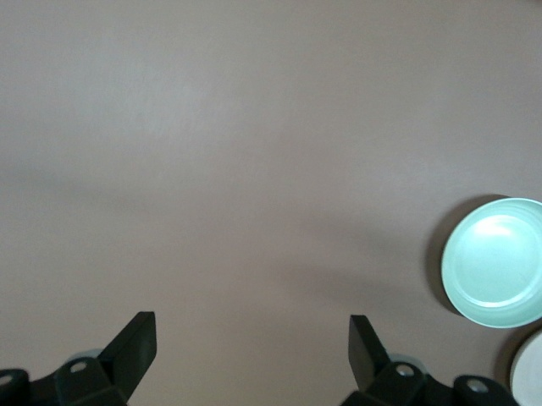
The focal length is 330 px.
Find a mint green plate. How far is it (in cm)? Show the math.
Location: (492, 257)
Edges: (491, 202), (491, 326)
Span in the image = 326 - 202 = 124 px
True span ≈ 19.0 cm
Depth = focal length · true span / span in the image = 330 · 19.0 / 124 = 50.6 cm
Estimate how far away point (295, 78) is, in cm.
45.7
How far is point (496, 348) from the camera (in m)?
0.523
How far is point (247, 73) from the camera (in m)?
0.454
